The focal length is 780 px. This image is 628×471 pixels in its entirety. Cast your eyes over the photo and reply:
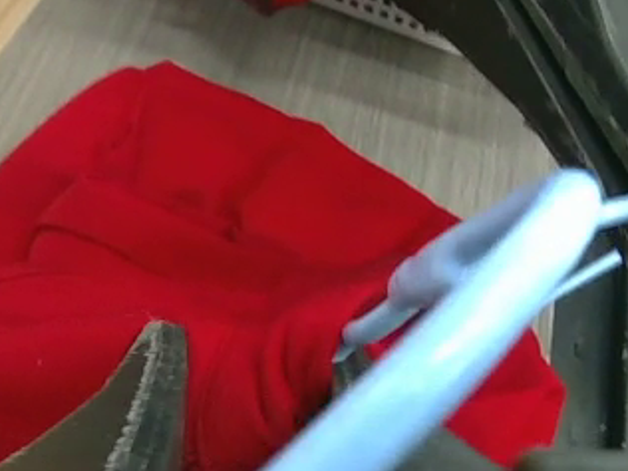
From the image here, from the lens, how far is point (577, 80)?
14.5cm

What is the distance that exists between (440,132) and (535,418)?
7.51 inches

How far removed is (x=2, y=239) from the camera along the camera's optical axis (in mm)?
380

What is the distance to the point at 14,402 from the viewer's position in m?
0.30

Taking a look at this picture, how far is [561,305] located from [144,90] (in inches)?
10.65

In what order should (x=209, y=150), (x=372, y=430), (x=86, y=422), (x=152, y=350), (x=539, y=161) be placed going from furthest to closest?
1. (x=539, y=161)
2. (x=209, y=150)
3. (x=152, y=350)
4. (x=86, y=422)
5. (x=372, y=430)

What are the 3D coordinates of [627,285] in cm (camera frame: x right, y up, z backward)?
(18.1, -2.9, -46.1)

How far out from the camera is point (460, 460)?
3.32 inches

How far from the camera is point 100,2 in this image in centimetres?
50.9

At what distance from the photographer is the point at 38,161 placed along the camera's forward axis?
41.1 cm

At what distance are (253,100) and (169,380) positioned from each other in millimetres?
374

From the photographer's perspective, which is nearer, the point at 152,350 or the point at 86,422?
the point at 86,422

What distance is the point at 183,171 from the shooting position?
423 millimetres

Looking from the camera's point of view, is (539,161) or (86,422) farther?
(539,161)

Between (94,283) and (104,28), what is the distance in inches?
8.59

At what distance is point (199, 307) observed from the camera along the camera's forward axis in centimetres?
35.0

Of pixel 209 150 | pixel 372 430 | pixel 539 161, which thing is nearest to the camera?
pixel 372 430

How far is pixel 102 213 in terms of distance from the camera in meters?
0.37

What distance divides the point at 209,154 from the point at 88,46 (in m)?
0.12

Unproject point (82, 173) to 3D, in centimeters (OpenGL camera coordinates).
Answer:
(-12.1, 3.2, -40.2)

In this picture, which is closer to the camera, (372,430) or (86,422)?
(372,430)

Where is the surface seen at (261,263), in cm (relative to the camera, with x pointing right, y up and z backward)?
(-2.7, -1.4, -39.2)

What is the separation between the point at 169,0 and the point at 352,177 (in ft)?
0.61
